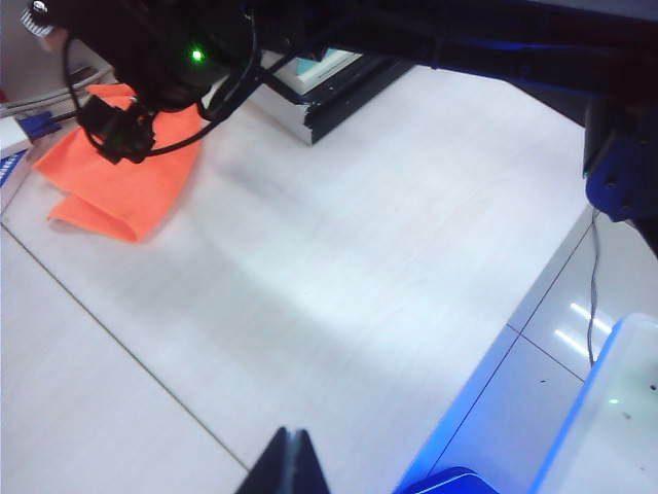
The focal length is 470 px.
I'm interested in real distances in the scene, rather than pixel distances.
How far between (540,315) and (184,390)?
1193 mm

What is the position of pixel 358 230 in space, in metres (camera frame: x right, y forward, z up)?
(0.024, 0.556, 0.022)

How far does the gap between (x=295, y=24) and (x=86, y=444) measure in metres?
0.389

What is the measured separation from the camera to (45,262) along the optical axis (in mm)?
491

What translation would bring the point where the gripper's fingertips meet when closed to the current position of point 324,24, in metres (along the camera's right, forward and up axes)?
(0.000, 0.215, 0.186)

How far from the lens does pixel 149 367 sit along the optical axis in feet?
1.481

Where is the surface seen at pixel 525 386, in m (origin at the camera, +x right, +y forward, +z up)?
(0.511, 1.274, -0.376)

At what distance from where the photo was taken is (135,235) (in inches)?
20.29

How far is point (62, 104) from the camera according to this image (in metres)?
0.569

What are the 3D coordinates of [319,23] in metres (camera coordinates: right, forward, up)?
(-0.012, 0.309, 0.148)

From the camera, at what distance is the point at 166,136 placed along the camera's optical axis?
1.785 ft

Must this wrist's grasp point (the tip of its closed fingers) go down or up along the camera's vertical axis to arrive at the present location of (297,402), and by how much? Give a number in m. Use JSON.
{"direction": "down", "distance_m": 0.111}

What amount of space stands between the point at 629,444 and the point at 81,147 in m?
0.674

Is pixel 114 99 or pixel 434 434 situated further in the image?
pixel 114 99

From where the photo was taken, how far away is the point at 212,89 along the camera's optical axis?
0.366 m

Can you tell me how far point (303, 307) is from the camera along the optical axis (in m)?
0.499

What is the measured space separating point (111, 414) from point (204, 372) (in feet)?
0.284

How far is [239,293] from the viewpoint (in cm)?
49.8

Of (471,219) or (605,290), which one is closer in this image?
(471,219)

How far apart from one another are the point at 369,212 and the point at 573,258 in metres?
1.166

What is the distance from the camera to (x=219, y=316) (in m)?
0.484

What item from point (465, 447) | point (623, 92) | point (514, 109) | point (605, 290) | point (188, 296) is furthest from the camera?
point (605, 290)

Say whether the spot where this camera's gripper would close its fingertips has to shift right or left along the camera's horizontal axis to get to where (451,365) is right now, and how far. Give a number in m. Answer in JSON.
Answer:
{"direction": "right", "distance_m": 0.128}

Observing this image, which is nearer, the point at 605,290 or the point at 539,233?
the point at 539,233

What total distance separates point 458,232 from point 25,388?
480 mm

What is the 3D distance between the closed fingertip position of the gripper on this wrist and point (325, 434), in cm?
37.1

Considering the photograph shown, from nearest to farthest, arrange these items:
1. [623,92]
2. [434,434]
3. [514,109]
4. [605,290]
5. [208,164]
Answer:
[623,92]
[434,434]
[208,164]
[514,109]
[605,290]
